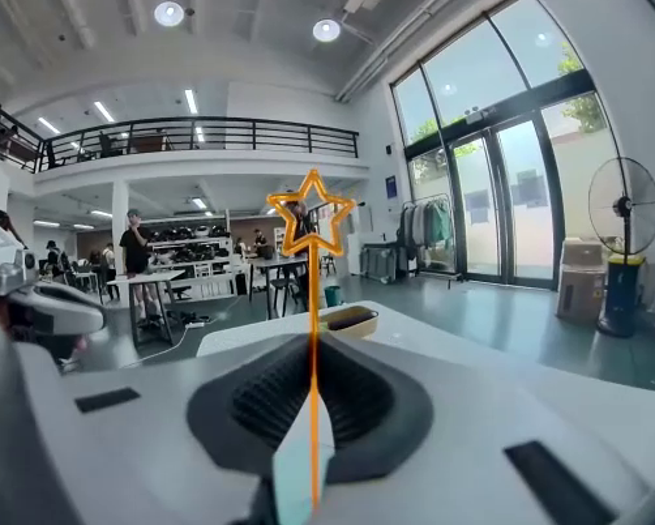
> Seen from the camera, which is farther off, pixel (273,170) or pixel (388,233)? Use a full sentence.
Of pixel (273,170) and pixel (388,233), the one sitting further away is pixel (388,233).
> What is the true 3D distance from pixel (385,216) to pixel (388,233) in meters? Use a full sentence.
Between pixel (385,216) and pixel (388,233), the distance is 0.40 metres.
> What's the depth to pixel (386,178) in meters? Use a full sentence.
Measured from the camera, pixel (386,178) is 4.21 metres away.
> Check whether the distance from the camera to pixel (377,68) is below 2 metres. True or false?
false
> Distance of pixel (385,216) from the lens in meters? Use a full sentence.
The distance between the lens and pixel (385,216) is 4.48 metres.
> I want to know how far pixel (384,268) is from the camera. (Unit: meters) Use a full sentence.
Seen from the camera, pixel (384,268) lies at a depth of 4.07 metres.
